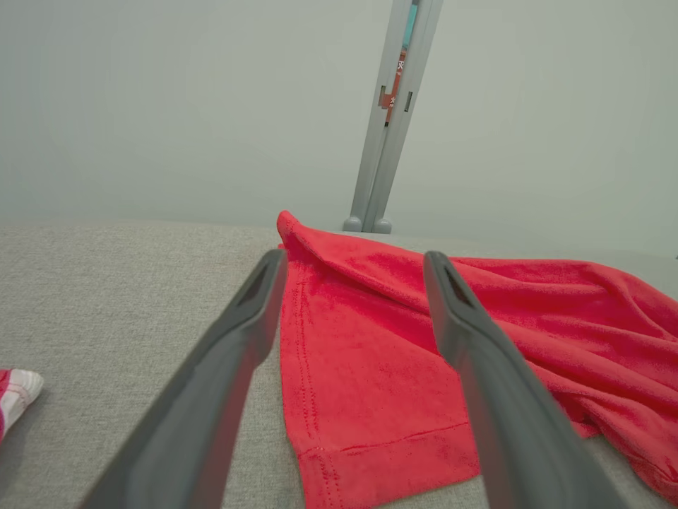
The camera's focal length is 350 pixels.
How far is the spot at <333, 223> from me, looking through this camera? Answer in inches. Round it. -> Approx. 29 in
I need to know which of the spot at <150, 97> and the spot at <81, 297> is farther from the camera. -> The spot at <150, 97>
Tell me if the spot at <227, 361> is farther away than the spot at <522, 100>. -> No
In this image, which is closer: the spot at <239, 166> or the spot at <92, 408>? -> The spot at <92, 408>
